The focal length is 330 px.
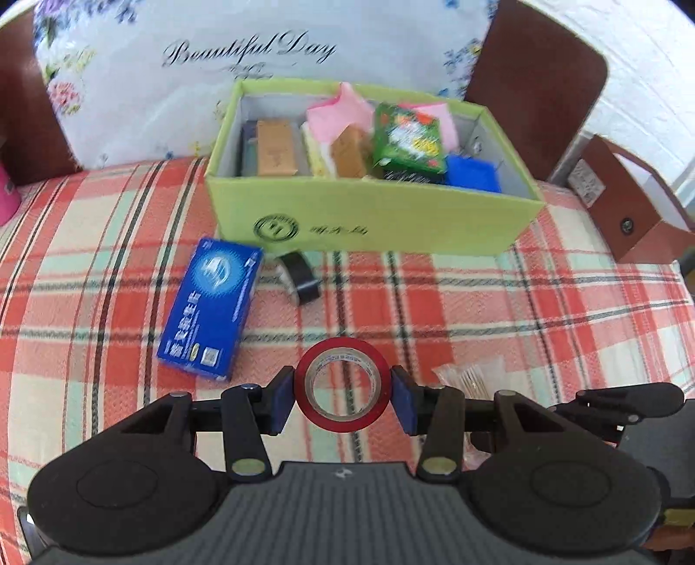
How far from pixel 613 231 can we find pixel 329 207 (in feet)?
1.420

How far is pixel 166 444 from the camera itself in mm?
61

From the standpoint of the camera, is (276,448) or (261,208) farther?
(261,208)

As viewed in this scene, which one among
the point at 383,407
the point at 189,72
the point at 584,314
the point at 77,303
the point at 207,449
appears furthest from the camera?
the point at 584,314

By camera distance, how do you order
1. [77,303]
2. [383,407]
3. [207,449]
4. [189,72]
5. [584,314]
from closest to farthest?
[383,407] < [207,449] < [77,303] < [189,72] < [584,314]

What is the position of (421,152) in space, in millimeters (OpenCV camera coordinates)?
(66, -119, 247)

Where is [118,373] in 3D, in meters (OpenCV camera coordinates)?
(-0.177, 0.063, 0.204)

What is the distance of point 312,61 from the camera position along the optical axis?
0.850 feet

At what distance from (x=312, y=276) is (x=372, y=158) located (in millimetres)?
115

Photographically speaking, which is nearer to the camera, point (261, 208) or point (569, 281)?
point (261, 208)

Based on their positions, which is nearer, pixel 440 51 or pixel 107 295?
pixel 107 295

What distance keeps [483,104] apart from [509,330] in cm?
26.7

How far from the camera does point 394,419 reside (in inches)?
8.83

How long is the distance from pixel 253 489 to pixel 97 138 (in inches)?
16.68

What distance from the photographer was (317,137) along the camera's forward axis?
0.296m

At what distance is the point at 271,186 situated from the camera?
206 mm

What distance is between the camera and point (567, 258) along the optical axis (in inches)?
13.23

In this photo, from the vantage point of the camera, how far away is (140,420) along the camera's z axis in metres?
0.074

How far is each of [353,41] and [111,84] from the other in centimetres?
25.8

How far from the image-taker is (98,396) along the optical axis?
0.192 meters

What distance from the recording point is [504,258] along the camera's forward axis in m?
0.319

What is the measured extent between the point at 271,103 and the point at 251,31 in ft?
0.283

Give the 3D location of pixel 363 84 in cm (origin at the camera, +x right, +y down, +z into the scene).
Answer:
(2.2, -21.7, 28.3)
